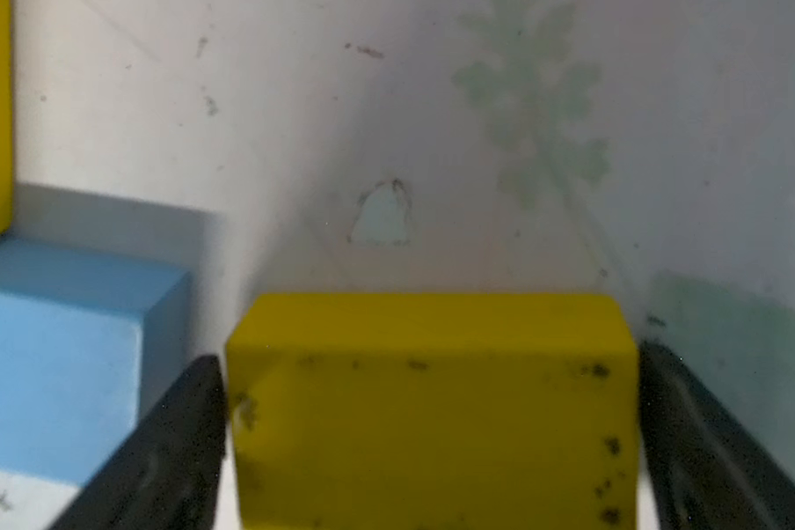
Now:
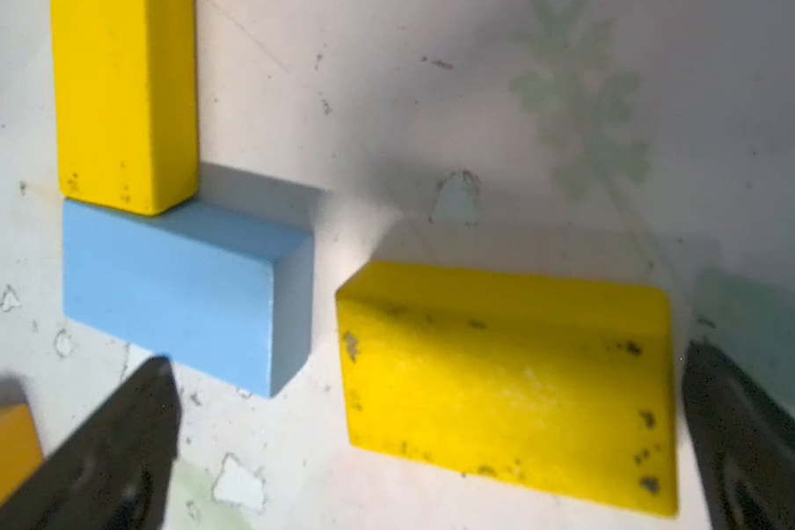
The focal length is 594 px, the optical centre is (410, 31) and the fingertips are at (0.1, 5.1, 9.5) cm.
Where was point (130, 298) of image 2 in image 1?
out of view
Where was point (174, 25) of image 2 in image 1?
out of view
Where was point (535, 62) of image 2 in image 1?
[484, 51]
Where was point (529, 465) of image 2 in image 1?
[474, 519]
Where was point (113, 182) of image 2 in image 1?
out of view
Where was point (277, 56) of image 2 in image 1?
[141, 40]
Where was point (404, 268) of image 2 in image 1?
[319, 302]
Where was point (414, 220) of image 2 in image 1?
[328, 243]
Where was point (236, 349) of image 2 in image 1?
[81, 438]
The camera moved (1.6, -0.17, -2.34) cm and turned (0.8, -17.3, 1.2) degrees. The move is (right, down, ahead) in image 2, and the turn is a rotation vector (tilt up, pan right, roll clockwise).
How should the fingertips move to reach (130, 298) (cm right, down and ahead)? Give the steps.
Same point in image 1: out of view, so can't triangulate
Depth by eye ~ 13.5 cm
Right of the camera ~ -6.4 cm
Down from the camera ~ 5.7 cm
Offset = (right, down, depth) - fingertips = (-6.4, 5.7, 13.5) - (0.1, 5.1, 9.5) = (-6.5, 0.6, 4.0) cm
If I closed now, would that point be between the fingertips? no
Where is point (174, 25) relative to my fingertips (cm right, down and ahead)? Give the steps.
Same point in image 1: out of view, so can't triangulate
Depth by eye ~ 13.1 cm
Right of the camera = (x - centre x) * depth / focal length = (174 - 410) * 13.1 / 594 = -5.2 cm
Down from the camera = (y - centre y) * depth / focal length = (25 - 31) * 13.1 / 594 = -0.1 cm
Offset = (right, down, depth) - fingertips = (-5.2, -0.1, 13.1) - (0.1, 5.1, 9.5) = (-5.3, -5.2, 3.6) cm
If I closed now, would that point be between the fingertips? no
